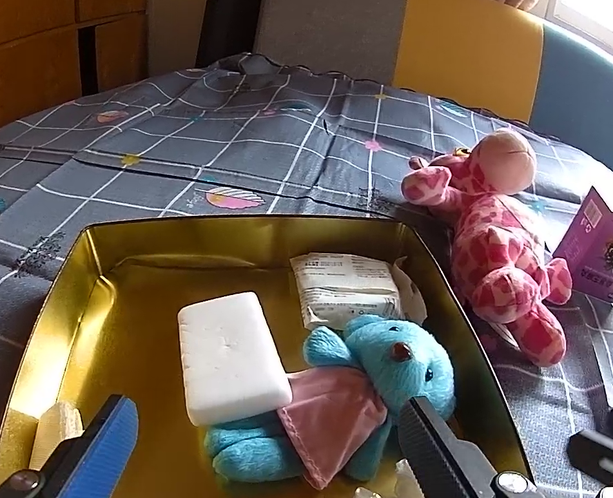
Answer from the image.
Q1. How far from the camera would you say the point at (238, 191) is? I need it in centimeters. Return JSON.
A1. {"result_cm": 45.3}

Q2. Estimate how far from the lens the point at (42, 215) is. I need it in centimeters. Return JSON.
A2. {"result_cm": 37.6}

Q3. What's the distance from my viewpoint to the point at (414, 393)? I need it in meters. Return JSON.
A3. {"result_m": 0.199}

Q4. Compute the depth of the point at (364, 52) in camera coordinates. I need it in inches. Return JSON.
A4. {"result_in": 36.5}

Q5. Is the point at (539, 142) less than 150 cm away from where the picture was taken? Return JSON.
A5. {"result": true}

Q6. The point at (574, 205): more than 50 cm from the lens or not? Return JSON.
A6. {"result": true}

